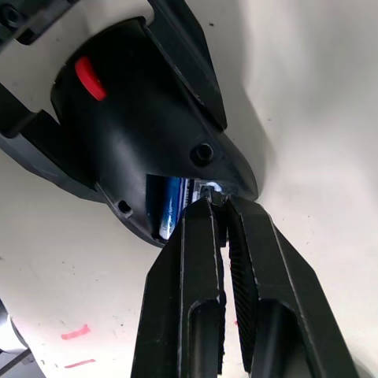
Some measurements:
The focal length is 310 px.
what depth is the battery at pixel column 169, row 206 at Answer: 12.5 cm
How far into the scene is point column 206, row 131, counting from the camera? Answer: 11.2 cm
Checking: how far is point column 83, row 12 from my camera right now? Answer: 13.4 cm
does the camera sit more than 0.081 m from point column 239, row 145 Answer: Yes
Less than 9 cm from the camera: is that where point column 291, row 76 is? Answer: No
